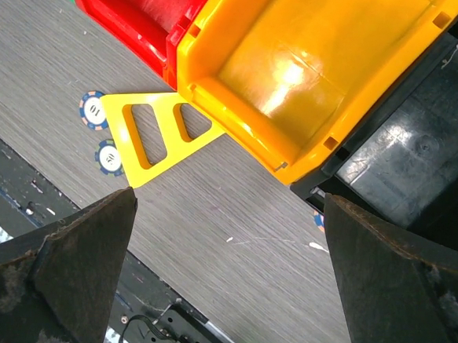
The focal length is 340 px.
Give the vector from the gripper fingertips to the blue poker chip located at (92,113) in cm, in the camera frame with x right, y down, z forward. [-14.5, -6.7, 20.4]
